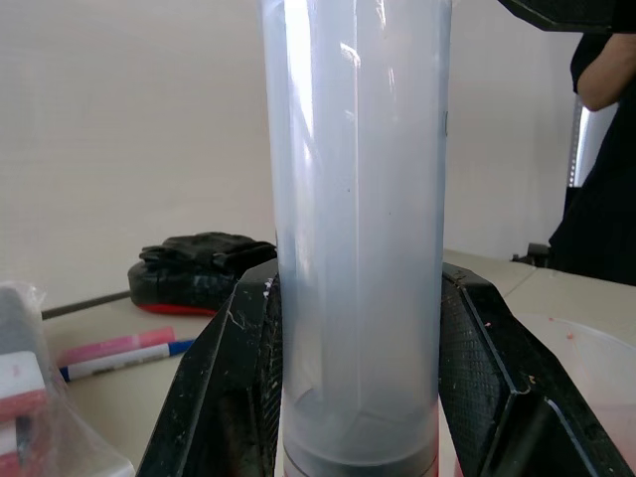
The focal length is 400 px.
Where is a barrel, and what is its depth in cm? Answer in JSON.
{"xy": [359, 248], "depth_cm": 7.0}
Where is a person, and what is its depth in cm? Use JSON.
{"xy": [608, 150], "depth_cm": 85.4}
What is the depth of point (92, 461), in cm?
23.9
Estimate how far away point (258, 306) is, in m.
0.072
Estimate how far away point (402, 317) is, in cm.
7.4
